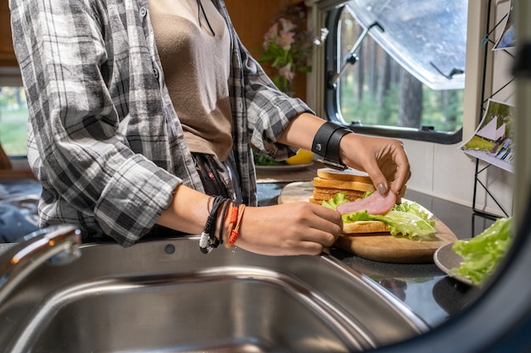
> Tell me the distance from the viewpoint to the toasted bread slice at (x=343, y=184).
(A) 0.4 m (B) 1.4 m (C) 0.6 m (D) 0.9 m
B
